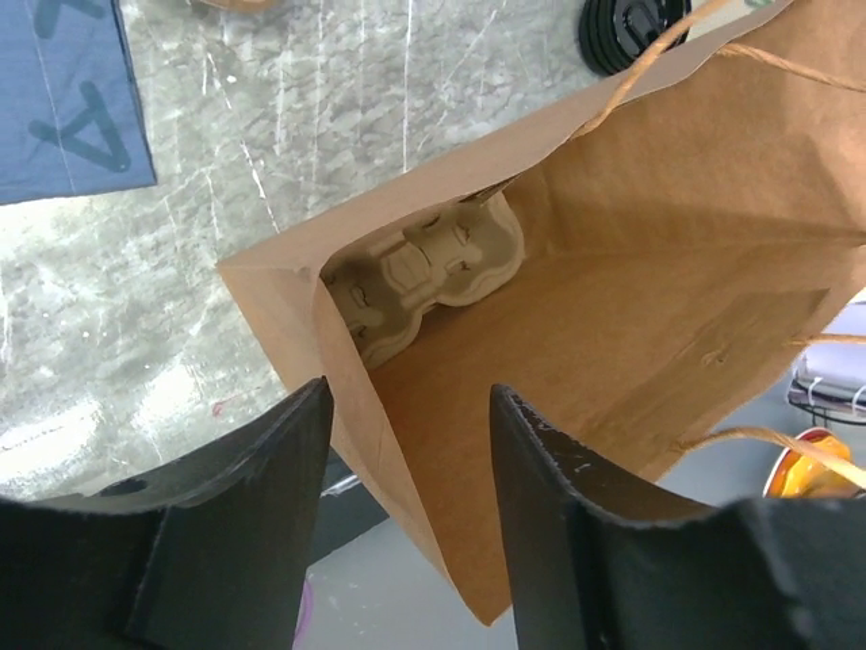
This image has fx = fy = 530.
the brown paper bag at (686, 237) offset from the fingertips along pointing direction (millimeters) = 171
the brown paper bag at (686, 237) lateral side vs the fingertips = right
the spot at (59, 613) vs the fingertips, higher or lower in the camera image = lower
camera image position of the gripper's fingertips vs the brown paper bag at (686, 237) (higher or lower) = lower
